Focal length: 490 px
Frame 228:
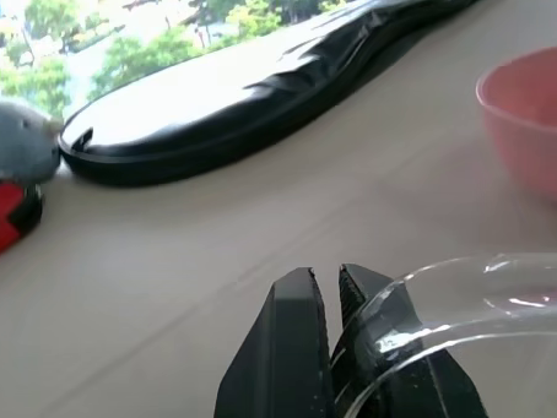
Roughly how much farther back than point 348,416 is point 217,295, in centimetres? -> 18.5cm
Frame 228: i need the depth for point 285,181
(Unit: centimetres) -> 34.8cm
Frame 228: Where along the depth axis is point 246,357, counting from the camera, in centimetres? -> 6.9cm
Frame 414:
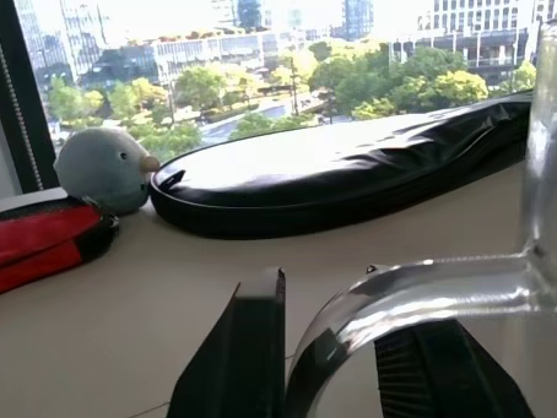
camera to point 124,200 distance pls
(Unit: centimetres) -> 41.3cm
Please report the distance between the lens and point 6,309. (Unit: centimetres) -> 30.9cm
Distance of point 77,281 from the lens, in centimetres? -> 34.0cm
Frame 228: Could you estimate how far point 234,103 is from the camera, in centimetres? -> 40.7cm
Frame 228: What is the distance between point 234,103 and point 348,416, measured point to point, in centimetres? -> 36.1cm
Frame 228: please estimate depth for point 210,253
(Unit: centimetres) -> 28.8cm
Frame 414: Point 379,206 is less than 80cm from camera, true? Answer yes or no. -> yes
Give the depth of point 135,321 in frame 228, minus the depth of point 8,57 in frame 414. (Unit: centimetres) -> -39.5cm
